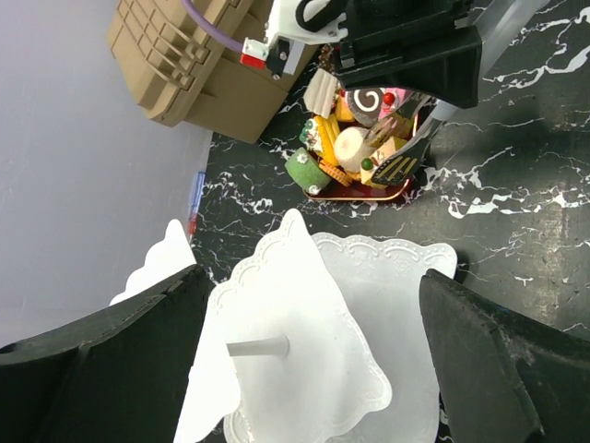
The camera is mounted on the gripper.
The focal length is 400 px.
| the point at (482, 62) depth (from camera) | 30 centimeters. |
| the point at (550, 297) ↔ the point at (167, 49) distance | 50 centimeters. |
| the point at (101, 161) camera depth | 67 centimeters. |
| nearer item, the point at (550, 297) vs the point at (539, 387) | The point at (539, 387). |
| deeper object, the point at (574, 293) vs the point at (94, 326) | The point at (574, 293). |
